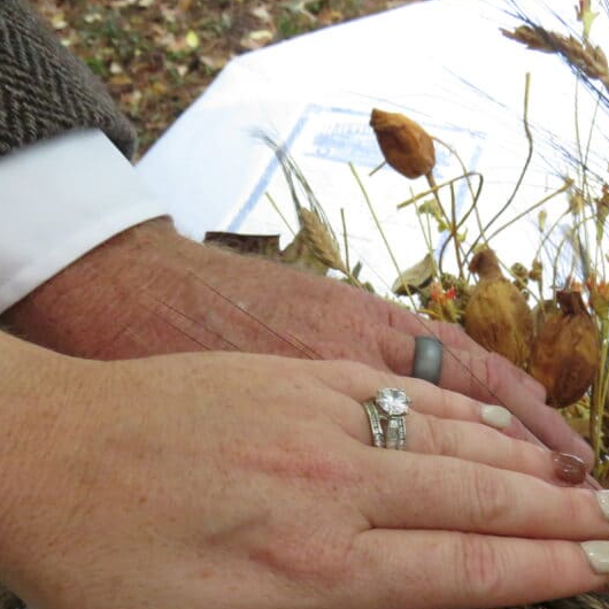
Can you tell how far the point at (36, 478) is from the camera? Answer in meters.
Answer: 0.240 m
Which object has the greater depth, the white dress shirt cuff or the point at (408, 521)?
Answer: the white dress shirt cuff
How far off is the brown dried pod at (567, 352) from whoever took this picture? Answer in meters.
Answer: 0.270 m
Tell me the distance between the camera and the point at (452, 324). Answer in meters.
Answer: 0.341 m
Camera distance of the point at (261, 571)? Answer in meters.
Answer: 0.240 m
